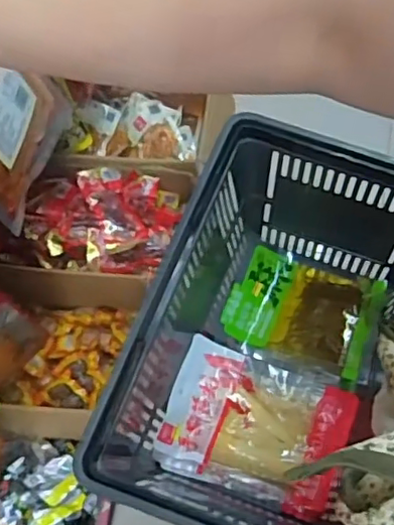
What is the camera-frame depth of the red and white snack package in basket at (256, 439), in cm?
81.5
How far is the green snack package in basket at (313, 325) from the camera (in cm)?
87.0
